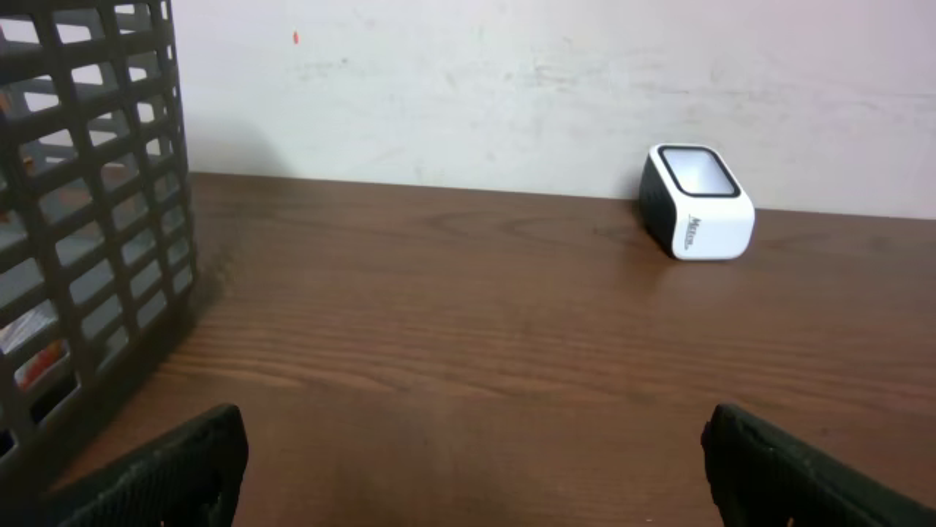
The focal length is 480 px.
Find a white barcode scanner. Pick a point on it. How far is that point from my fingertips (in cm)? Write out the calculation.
Where the fingertips would meet: pixel (467, 432), depth ~ 9.5 cm
White barcode scanner: pixel (696, 207), depth ~ 47.0 cm
Forward = object depth - fingertip depth = 47.0 - 9.5 = 37.5 cm
Right of the fingertips ~ 22.4 cm
Down from the fingertips ~ -9.1 cm
Straight-line distance = sqrt(forward**2 + right**2 + down**2) = sqrt(37.5**2 + 22.4**2 + (-9.1)**2) = 44.6 cm
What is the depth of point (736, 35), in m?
0.52
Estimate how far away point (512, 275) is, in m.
0.45
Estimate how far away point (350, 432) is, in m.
0.29
